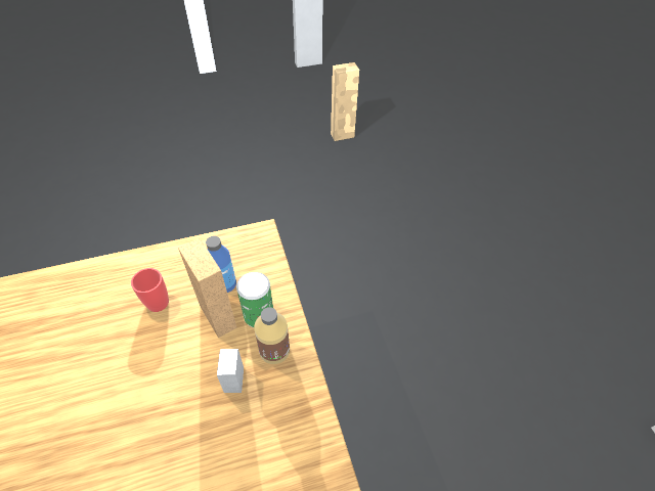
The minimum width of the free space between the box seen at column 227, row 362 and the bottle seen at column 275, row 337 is 0.040 metres.
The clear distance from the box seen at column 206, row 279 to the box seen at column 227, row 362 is 0.072 metres.
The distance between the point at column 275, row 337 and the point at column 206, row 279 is 0.167 metres.
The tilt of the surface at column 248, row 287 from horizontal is 0 deg.
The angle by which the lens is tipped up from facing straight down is 39 deg.
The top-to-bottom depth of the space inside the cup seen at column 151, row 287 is 0.086 metres.
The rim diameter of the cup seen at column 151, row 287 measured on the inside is 0.056 metres.
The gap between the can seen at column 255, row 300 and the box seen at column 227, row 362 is 0.089 metres.
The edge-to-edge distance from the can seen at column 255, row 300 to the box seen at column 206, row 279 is 0.021 metres.
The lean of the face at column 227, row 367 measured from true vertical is 90 deg.
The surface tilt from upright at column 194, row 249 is 90 deg.
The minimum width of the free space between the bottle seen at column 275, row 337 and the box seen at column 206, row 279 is 0.066 metres.
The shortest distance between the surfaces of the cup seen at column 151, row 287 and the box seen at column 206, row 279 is 0.065 metres.
